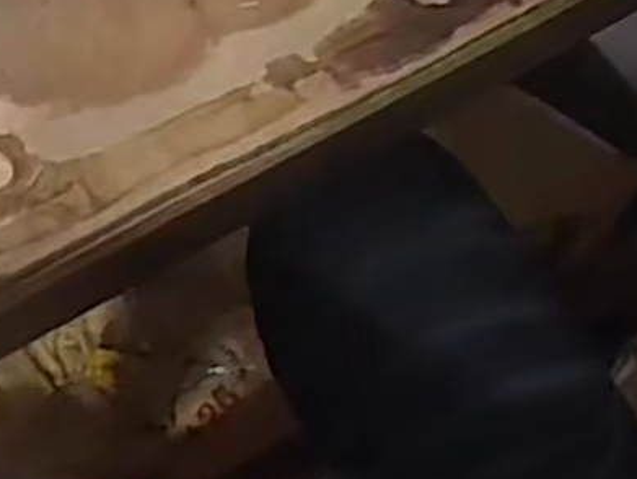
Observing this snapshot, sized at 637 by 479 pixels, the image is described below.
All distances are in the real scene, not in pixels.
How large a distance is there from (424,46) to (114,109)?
0.360 ft

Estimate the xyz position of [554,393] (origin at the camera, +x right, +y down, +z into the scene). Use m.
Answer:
(0.084, 0.054, 0.411)

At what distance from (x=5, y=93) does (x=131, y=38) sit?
48mm

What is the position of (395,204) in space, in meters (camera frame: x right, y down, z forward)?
(0.029, -0.013, 0.435)

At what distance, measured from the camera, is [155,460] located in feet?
3.39

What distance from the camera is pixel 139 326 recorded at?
3.616 ft

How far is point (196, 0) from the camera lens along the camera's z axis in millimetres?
407

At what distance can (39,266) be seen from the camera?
371mm

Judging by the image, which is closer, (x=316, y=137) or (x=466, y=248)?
(x=316, y=137)

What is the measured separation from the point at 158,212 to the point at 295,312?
0.10 meters

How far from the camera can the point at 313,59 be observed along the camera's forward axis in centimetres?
39.5

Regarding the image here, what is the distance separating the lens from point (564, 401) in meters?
0.41

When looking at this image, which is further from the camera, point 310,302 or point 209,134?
point 310,302

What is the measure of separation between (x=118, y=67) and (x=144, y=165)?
4.1 centimetres

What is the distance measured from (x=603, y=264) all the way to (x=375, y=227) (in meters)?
0.59

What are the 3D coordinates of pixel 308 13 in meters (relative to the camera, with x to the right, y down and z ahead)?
(-0.004, -0.081, 0.404)

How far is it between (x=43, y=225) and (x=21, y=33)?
77 mm

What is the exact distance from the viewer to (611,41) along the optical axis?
106.2 centimetres

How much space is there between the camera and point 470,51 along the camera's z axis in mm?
398

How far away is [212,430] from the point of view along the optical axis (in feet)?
3.38

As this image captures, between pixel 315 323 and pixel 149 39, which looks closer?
pixel 149 39
